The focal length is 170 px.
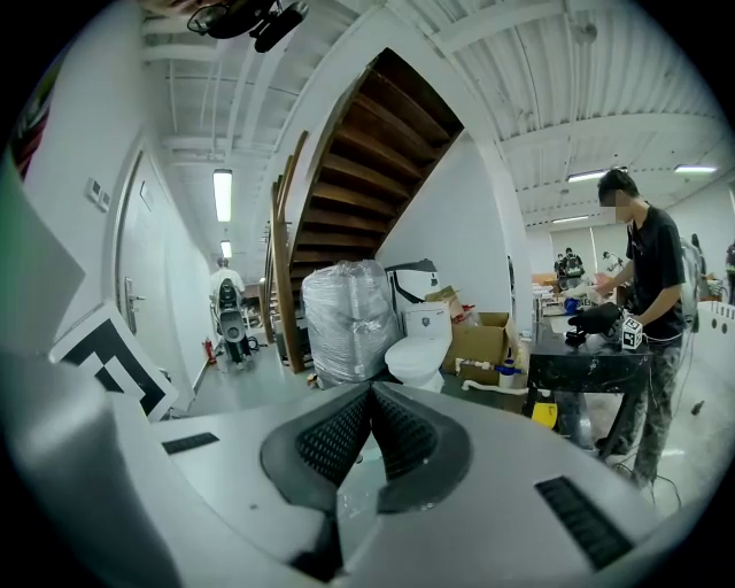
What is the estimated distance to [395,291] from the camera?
1.81 m

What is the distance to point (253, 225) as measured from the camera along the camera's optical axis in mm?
3306

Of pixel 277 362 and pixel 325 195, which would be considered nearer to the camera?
pixel 325 195

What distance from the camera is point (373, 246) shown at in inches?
102.04

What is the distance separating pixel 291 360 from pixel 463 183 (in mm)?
2978

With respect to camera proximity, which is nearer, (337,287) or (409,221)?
(337,287)

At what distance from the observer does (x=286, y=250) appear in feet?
6.43

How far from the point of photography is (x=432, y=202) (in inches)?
78.51

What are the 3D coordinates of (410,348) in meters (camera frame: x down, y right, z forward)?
(0.388, 0.291, 1.177)

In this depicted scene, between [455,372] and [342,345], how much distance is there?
108.0 cm

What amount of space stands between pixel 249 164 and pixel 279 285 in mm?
1784

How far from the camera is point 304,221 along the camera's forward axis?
1662 mm

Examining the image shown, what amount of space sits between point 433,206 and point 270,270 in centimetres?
270.6

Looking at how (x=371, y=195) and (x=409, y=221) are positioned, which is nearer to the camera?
(x=371, y=195)

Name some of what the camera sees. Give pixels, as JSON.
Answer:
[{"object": "black table", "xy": [574, 343]}, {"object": "bystander", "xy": [645, 270]}]

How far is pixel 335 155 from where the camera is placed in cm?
137.1

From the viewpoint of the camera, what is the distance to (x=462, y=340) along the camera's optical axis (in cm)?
139.4

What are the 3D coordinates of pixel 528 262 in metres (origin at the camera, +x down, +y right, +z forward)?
(-0.445, 2.273, 1.942)
